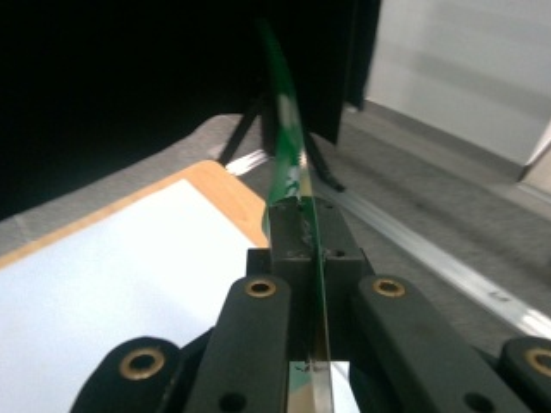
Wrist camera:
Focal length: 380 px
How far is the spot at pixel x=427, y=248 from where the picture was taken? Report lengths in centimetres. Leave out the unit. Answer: 126.4
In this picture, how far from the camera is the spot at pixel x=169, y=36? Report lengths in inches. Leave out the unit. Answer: 51.1
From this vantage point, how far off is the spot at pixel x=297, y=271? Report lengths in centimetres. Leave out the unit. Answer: 8.2
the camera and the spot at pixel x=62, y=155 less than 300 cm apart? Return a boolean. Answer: true
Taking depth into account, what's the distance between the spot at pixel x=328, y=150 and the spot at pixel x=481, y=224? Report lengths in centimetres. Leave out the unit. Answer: 67.3
